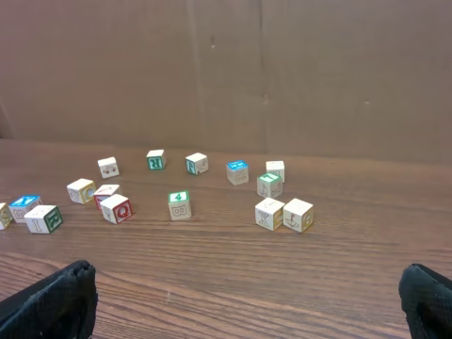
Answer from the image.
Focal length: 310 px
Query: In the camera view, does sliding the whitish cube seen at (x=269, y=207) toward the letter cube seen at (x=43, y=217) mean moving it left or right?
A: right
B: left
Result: B
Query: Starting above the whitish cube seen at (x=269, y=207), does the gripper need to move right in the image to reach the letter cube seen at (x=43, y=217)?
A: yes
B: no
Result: B
